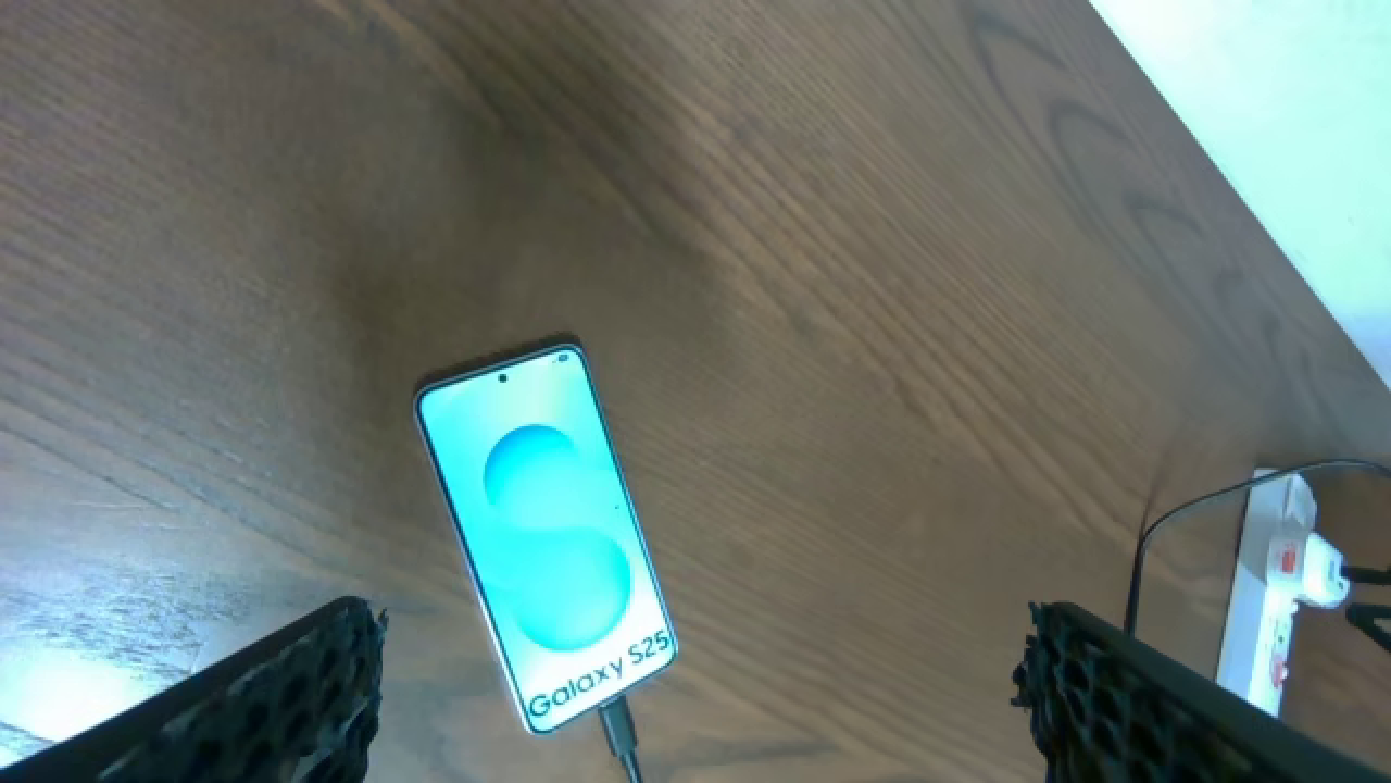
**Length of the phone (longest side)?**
5.8 inches

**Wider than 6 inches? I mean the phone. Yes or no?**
No

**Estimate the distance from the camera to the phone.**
10.9 inches

